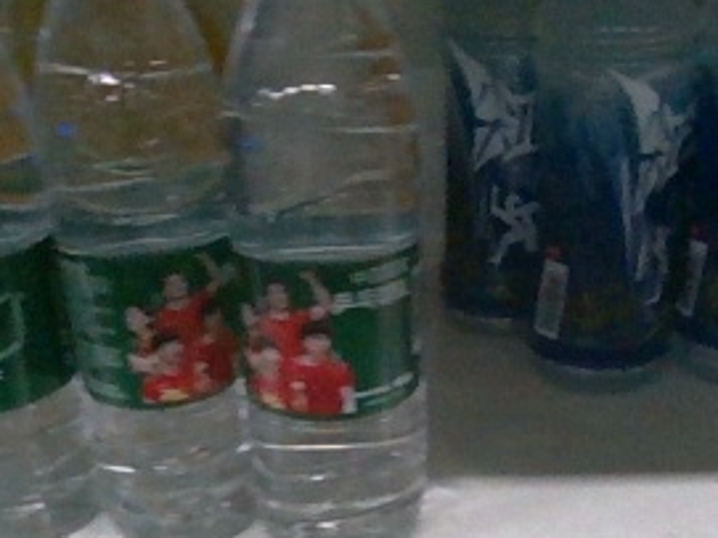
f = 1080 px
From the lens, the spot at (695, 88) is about 46.2 cm away.
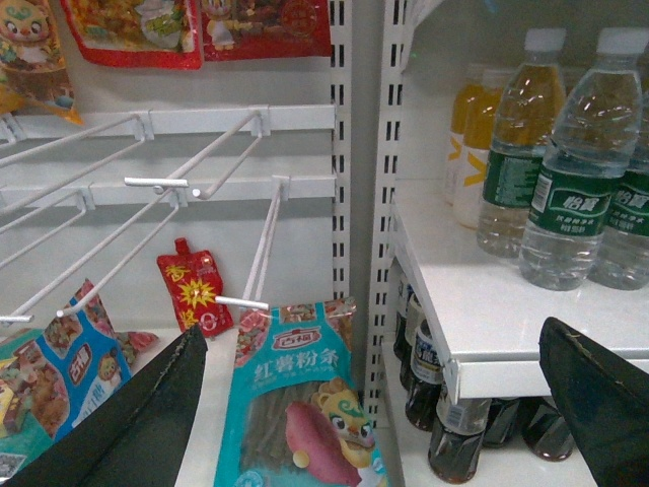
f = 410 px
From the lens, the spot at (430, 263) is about 44.1 cm away.
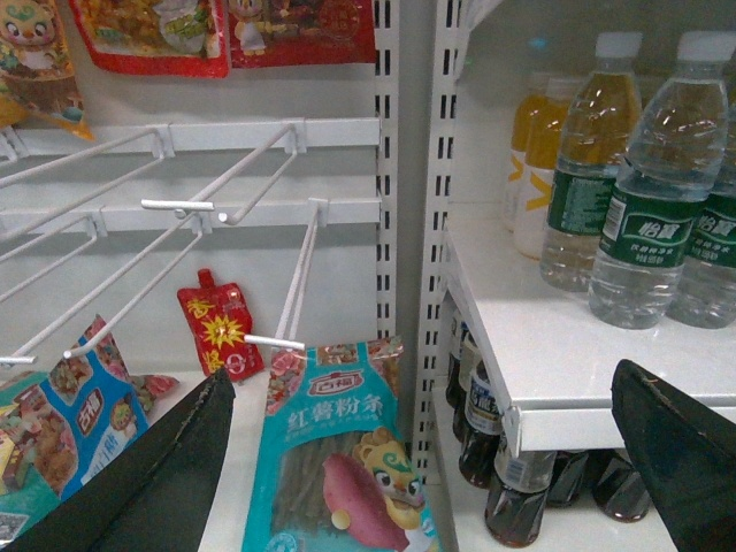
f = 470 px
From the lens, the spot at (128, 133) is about 51.0 cm away.
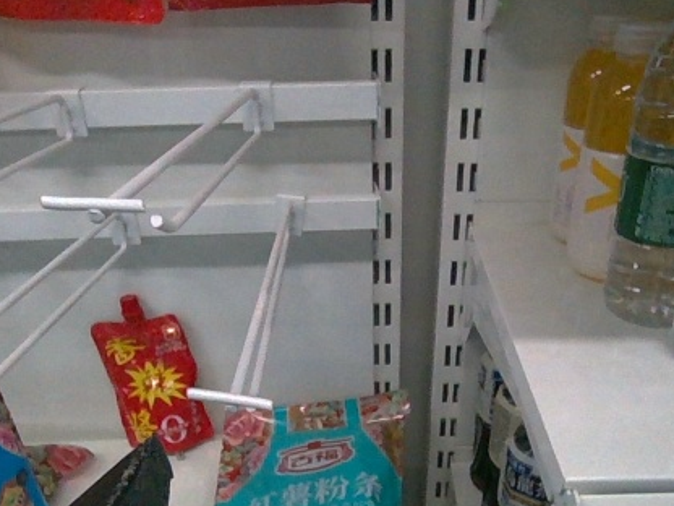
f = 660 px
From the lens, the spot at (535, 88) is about 56.1 cm away.
